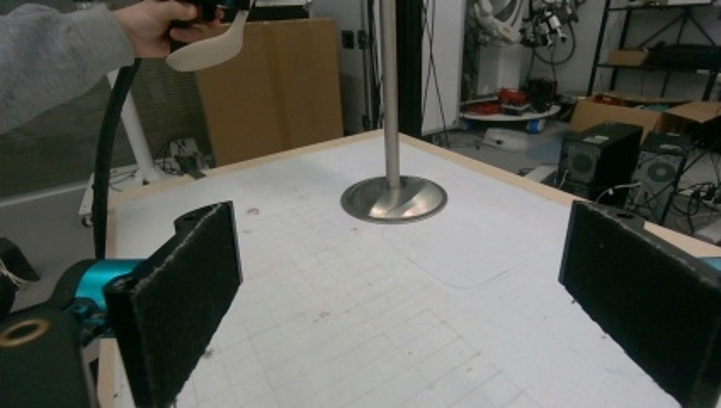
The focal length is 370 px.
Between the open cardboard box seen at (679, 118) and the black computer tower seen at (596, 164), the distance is 37.7 in.
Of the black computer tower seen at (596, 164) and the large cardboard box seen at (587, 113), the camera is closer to the black computer tower.
